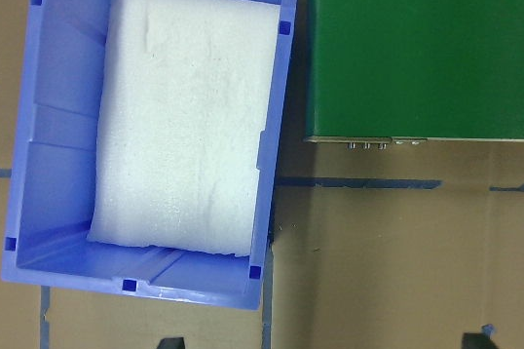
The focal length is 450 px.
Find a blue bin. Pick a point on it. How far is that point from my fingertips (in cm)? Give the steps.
Where the fingertips would meet: at (320, 347), depth: about 16.0 cm
Blue bin: at (47, 251), depth: about 38.7 cm
Forward = object depth - fingertip depth = 38.7 - 16.0 = 22.7 cm
Right of the fingertips: about -21.6 cm
Down from the fingertips: about -0.1 cm
Total distance = sqrt(forward^2 + right^2 + down^2) = sqrt(22.7^2 + (-21.6)^2 + (-0.1)^2) = 31.3 cm
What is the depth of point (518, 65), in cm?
41.6
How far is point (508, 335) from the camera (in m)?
0.492
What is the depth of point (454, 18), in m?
0.412
